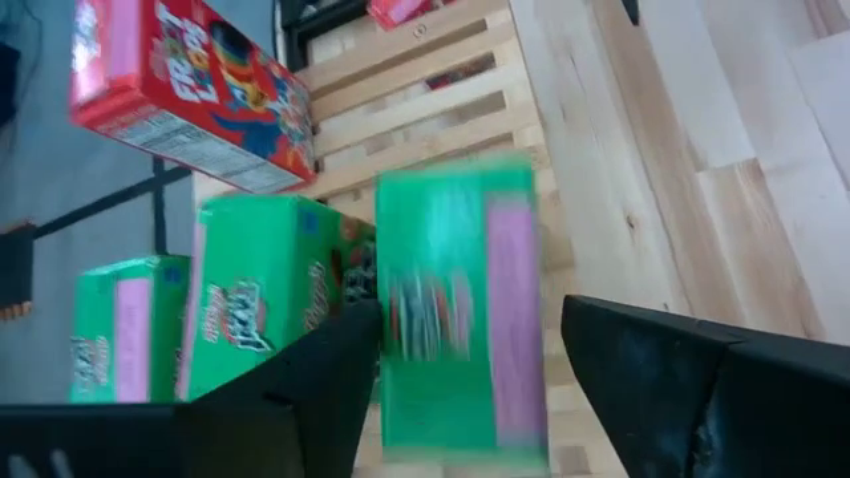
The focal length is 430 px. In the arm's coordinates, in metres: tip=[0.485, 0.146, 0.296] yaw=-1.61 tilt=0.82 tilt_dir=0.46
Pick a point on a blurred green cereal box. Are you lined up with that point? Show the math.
Blurred green cereal box: at (458, 319)
Where the gripper would land if lowered straight down: (468, 318)
Offset right in the picture ≈ -0.002 m
Offset up in the picture ≈ -0.001 m
Picture right, in the arm's axes = (cos(yaw), sin(yaw)) = (cos(-1.61), sin(-1.61)) = (-0.039, -0.999)
Picture up, in the arm's axes = (-sin(yaw), cos(yaw)) = (0.999, -0.039)
Move = offset right × picture right + offset up × picture up = -0.002 × (-0.039, -0.999) + (-0.001) × (0.999, -0.039) = (-0.001, 0.002) m
Target = tip + move = (0.485, 0.146) + (-0.001, 0.002) = (0.484, 0.148) m
Length of the move = √((-0.001)² + 0.002²) = 0.002 m
Lined up (within 0.02 m)? 0.002 < 0.02, so yes
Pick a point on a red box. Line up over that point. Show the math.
Red box: at (201, 93)
Where the gripper would land if lowered straight down: (468, 318)
Offset right in the picture ≈ -0.131 m
Offset up in the picture ≈ 0.117 m
Picture right, in the arm's axes = (cos(yaw), sin(yaw)) = (cos(-1.61), sin(-1.61)) = (-0.039, -0.999)
Picture up, in the arm's axes = (-sin(yaw), cos(yaw)) = (0.999, -0.039)
Move = offset right × picture right + offset up × picture up = -0.131 × (-0.039, -0.999) + 0.117 × (0.999, -0.039) = (0.122, 0.126) m
Target = tip + move = (0.485, 0.146) + (0.122, 0.126) = (0.607, 0.272) m
Length of the move = √(0.122² + 0.126²) = 0.175 m
Already lined up (within 0.02 m)? 0.175 ≥ 0.02, so no
